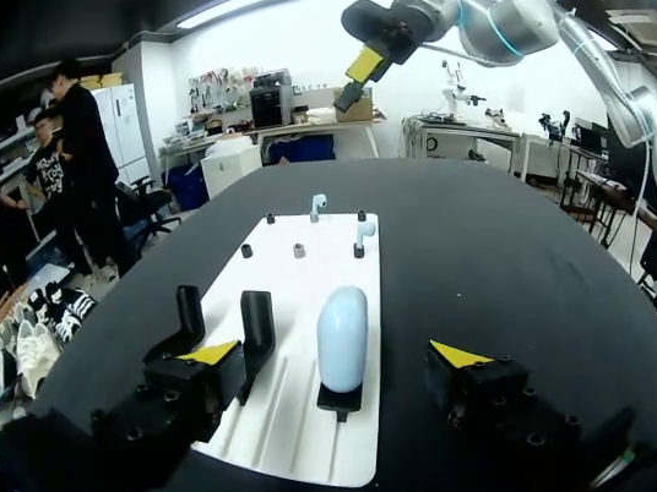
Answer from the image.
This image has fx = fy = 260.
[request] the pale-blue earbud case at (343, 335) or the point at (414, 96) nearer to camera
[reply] pale-blue earbud case at (343, 335)
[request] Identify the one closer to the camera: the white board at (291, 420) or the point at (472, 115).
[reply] white board at (291, 420)
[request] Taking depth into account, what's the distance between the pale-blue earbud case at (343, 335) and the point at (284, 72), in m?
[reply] 2.96
